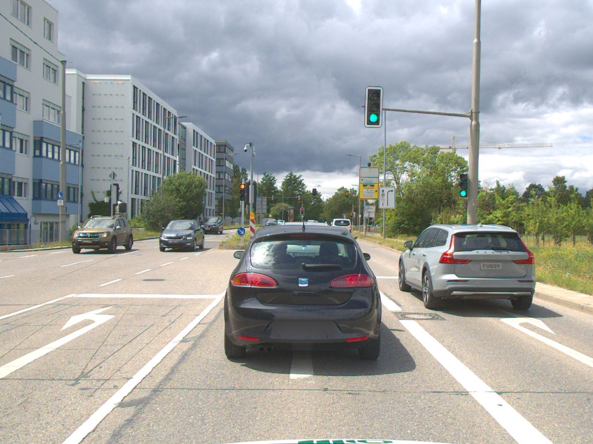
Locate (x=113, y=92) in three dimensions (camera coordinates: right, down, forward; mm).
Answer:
(-23691, -16014, 77995)

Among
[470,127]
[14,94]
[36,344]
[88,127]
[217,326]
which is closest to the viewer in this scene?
[36,344]

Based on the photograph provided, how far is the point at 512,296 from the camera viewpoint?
1018 centimetres

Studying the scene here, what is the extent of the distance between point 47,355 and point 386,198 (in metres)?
40.6

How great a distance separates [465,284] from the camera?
9.79m

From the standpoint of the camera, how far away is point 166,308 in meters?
10.5

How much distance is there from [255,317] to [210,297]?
19.3 feet

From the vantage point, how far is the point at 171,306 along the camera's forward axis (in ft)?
35.4

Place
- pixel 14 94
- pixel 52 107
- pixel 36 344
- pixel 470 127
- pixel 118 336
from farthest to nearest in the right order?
pixel 52 107 > pixel 14 94 > pixel 470 127 > pixel 118 336 > pixel 36 344

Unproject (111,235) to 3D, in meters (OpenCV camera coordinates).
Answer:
(-8.31, 0.58, 27.21)

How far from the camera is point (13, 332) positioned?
8.21 m

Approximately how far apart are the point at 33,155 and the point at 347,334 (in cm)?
5467

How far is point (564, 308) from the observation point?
419 inches

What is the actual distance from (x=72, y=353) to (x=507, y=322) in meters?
6.21

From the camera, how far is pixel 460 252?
391 inches

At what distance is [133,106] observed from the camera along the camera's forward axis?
78239 millimetres

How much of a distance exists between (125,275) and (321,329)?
11.7 m

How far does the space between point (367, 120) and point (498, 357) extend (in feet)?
51.2

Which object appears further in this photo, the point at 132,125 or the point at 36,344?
the point at 132,125

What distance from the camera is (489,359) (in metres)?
6.69

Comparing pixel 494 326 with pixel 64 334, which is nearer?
pixel 64 334

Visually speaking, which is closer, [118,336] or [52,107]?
[118,336]

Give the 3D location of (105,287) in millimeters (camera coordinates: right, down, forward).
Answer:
(-4252, 1389, 13463)
